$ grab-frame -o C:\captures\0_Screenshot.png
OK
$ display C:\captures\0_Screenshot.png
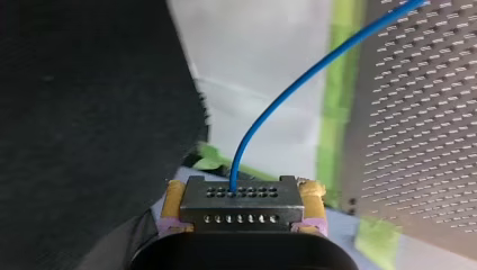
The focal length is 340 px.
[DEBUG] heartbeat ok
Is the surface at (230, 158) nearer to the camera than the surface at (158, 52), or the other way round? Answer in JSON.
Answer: {"estimate": "surface at (158, 52)"}
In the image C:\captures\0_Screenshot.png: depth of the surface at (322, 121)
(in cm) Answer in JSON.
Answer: {"estimate_cm": 55.1}
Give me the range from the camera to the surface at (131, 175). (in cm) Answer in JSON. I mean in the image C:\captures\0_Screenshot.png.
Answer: {"estimate_cm": 59.2}
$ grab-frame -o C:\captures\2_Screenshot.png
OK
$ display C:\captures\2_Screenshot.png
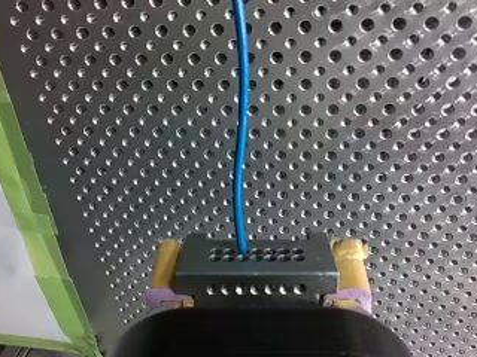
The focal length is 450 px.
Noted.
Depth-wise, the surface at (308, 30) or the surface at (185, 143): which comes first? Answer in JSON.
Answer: {"estimate": "surface at (308, 30)"}
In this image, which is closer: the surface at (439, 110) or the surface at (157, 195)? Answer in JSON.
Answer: {"estimate": "surface at (439, 110)"}
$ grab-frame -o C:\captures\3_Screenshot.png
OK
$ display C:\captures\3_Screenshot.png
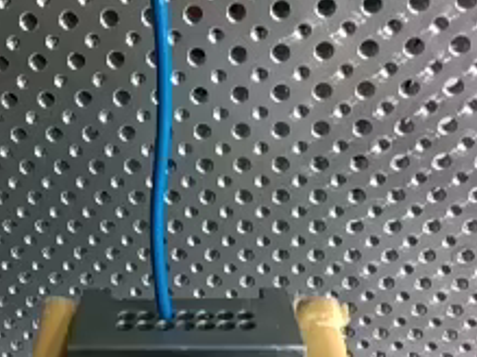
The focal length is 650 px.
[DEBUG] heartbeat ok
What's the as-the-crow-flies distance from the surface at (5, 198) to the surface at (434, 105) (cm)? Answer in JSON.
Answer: {"estimate_cm": 23.9}
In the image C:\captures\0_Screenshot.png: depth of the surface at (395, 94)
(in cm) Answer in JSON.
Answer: {"estimate_cm": 45.3}
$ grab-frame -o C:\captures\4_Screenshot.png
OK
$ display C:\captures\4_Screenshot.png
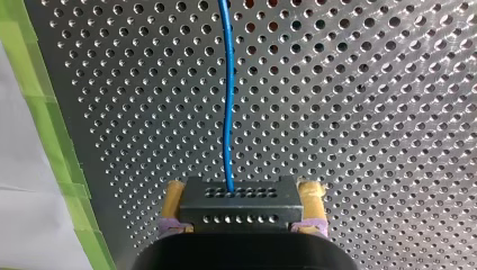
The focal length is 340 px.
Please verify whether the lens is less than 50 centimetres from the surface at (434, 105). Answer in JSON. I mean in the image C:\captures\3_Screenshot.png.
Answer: {"estimate": true}
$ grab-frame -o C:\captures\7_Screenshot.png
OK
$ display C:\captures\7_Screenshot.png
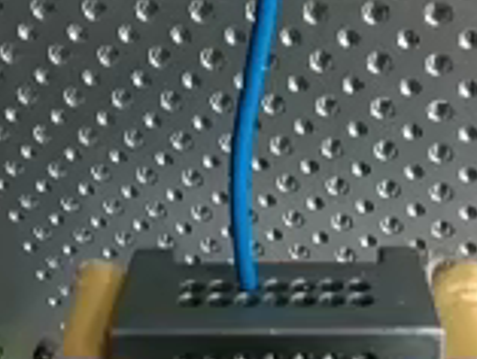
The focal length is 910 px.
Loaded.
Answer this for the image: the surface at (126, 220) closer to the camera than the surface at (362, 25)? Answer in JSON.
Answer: {"estimate": false}
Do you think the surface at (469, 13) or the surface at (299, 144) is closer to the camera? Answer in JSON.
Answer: {"estimate": "surface at (469, 13)"}
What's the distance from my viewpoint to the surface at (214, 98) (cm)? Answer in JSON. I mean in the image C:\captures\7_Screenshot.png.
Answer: {"estimate_cm": 34.1}
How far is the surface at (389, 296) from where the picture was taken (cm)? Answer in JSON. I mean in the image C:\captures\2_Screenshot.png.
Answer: {"estimate_cm": 43.7}
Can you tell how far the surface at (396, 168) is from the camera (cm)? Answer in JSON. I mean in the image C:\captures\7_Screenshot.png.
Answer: {"estimate_cm": 34.1}
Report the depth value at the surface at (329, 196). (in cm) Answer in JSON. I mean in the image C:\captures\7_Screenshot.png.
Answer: {"estimate_cm": 35.9}
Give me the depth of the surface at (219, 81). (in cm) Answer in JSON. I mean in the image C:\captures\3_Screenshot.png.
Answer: {"estimate_cm": 32.9}
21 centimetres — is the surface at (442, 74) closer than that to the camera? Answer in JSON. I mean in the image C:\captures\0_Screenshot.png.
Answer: {"estimate": false}
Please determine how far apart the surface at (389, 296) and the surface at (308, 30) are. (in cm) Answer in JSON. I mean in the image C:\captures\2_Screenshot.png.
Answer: {"estimate_cm": 27.4}
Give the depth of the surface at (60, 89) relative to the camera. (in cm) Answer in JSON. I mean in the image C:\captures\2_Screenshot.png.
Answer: {"estimate_cm": 36.3}
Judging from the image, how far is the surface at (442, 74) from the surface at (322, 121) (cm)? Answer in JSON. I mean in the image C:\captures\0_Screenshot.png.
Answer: {"estimate_cm": 18.7}
